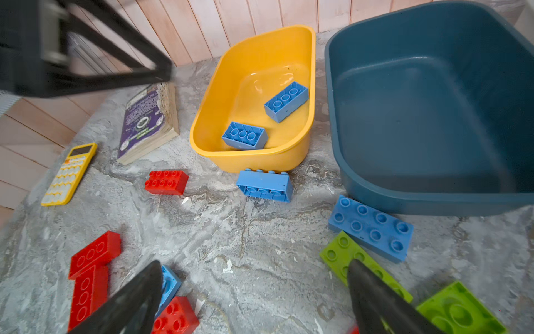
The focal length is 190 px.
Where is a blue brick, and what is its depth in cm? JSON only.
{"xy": [375, 228], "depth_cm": 17.0}
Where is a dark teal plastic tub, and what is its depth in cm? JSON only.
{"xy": [431, 68], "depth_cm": 25.3}
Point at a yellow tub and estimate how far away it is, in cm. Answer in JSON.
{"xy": [269, 60], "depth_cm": 36.2}
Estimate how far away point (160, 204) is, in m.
0.295
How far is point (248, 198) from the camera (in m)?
0.250
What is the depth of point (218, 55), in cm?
53.0
